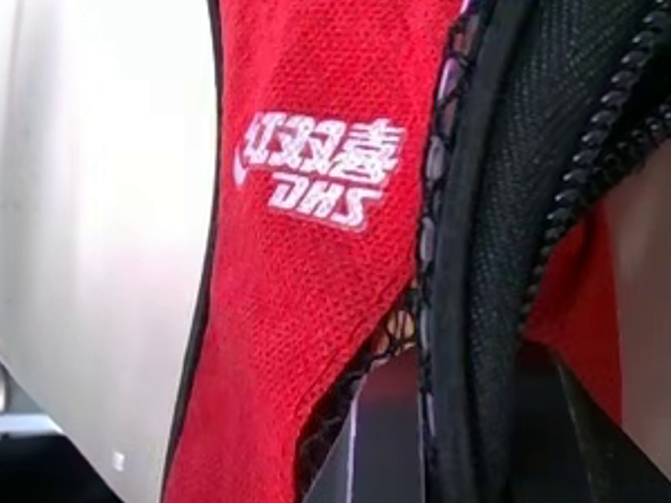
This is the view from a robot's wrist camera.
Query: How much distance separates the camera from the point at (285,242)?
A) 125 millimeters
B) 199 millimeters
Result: A
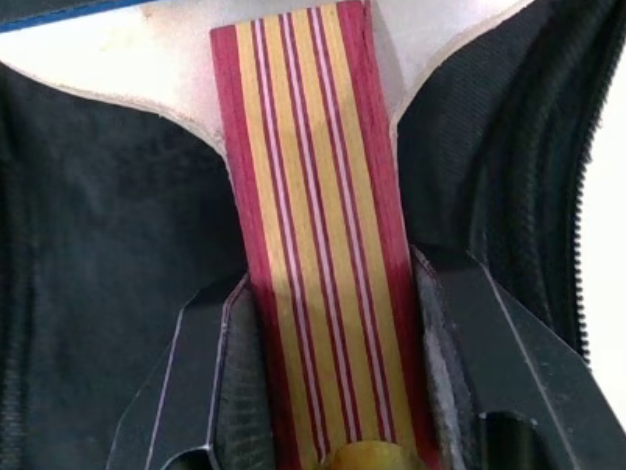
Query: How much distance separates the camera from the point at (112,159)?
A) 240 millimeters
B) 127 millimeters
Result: B
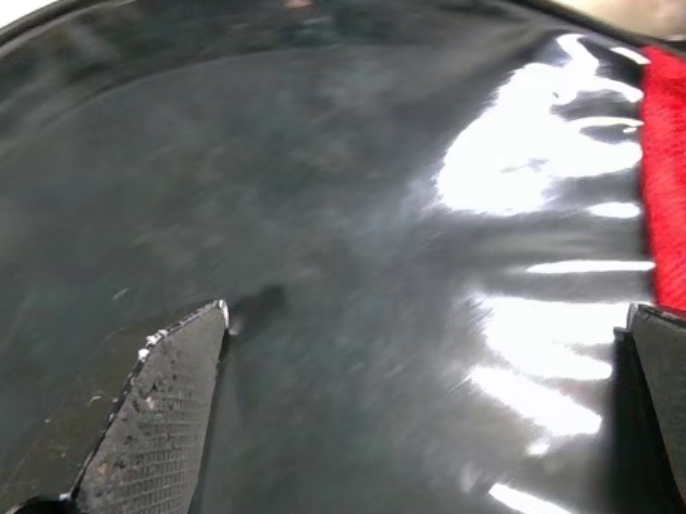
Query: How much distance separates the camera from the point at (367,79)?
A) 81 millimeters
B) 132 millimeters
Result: B
